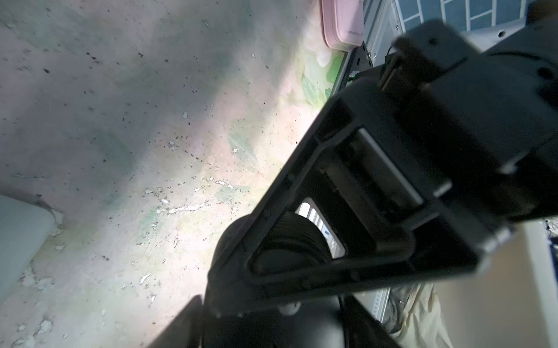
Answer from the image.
After a 20cm push forward along its pointing axis, is the end effector still shy of the pink case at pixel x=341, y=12? Reply YES or NO.

YES

If the gripper were to line up with the pink case, would it shift left or right?

right

What's the image-vertical offset of the pink case from the gripper's line in the wrist camera (centimetres)?

up: 17.4cm

